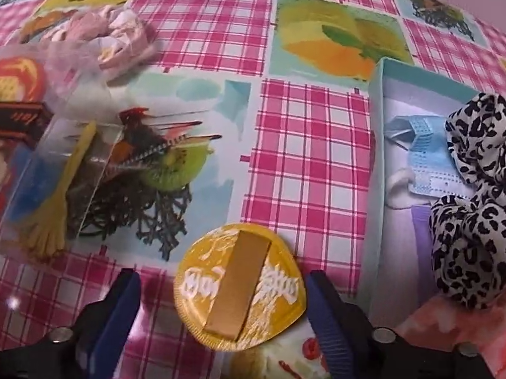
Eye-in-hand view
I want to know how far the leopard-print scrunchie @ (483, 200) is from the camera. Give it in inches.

3.5 in.

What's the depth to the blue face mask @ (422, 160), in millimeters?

135 mm.

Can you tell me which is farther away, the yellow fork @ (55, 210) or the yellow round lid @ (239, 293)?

The yellow fork.

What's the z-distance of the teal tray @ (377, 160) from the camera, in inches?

5.0 in.

